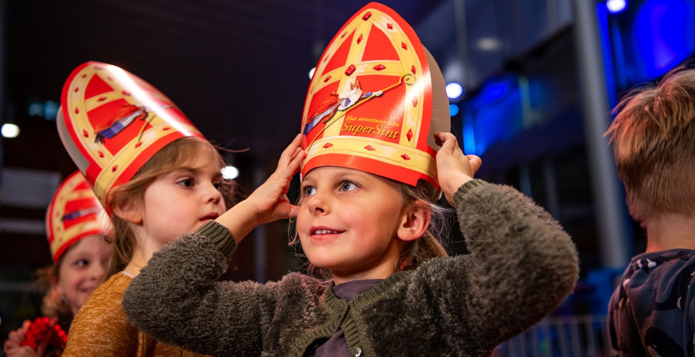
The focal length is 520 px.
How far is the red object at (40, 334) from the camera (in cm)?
159.8
